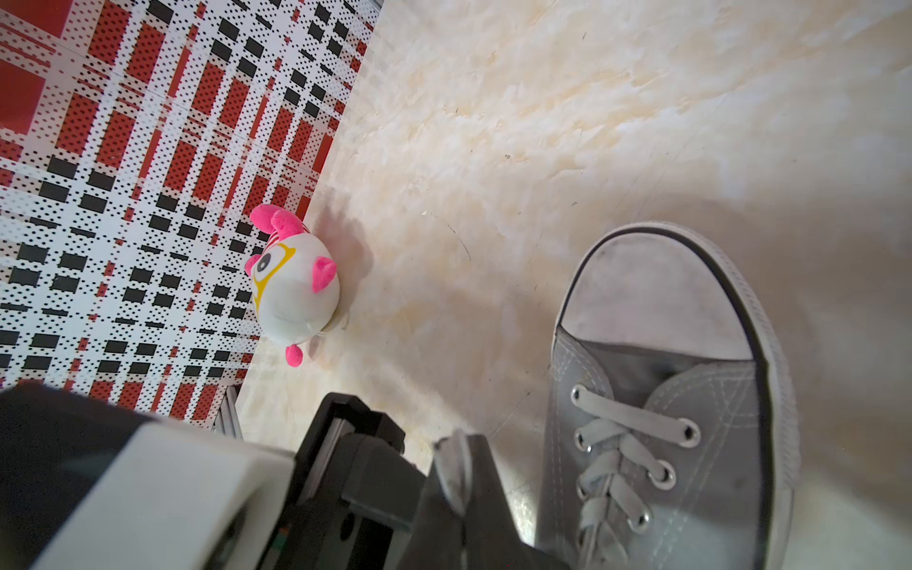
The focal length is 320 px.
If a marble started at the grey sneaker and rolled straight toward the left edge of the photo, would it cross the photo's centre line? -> yes
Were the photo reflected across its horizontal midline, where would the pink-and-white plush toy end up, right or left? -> left
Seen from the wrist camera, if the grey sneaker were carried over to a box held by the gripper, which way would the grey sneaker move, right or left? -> left
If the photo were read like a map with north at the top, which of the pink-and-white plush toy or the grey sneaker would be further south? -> the grey sneaker
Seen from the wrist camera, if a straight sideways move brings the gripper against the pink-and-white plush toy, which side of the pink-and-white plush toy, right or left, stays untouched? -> left
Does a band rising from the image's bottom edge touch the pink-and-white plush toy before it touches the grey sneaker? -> no
